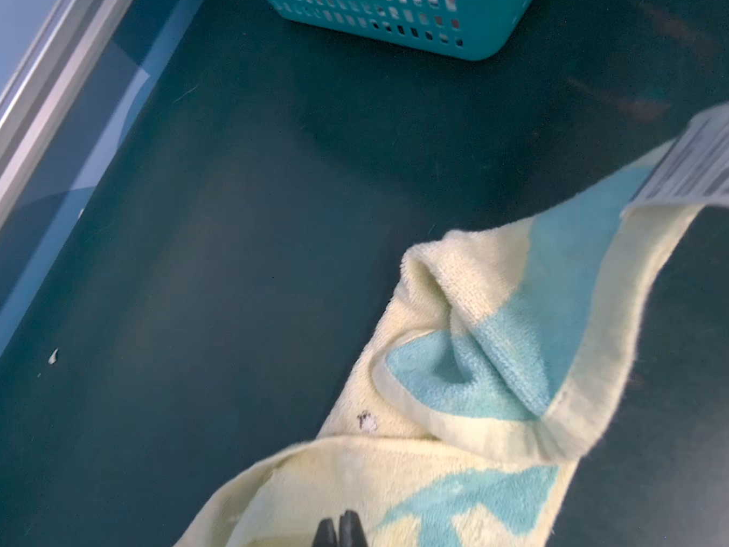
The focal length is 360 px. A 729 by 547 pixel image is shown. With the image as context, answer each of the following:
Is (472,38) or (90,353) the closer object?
(472,38)

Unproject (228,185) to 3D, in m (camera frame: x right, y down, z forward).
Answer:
(-0.105, -0.061, 0.276)

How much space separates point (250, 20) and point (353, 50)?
0.12 m

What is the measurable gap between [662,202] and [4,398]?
438 mm

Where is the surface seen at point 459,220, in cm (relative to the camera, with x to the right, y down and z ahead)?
(5.4, -2.7, 21.5)

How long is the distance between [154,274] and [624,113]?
1.031ft

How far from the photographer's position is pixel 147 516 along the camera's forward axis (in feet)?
0.67

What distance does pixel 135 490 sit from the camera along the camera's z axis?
21.4cm

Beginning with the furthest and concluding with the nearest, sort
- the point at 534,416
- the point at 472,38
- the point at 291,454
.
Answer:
1. the point at 472,38
2. the point at 291,454
3. the point at 534,416

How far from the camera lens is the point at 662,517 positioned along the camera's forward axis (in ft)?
0.48

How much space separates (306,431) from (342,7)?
0.823 ft

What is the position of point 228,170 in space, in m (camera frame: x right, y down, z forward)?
(-0.106, -0.073, 0.281)

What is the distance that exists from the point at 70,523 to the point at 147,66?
1.165 feet

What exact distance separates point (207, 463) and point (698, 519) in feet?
0.78

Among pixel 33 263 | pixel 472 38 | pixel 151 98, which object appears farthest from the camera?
pixel 151 98

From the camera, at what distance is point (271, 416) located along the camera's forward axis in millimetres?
206

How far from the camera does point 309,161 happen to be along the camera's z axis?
261 mm

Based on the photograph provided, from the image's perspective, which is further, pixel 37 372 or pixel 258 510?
pixel 37 372

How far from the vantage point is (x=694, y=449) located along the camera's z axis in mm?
154

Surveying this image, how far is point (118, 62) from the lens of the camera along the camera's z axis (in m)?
0.31

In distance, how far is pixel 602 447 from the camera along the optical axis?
0.16 m

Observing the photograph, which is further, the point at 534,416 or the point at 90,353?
the point at 90,353

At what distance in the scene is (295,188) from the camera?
25.7 cm
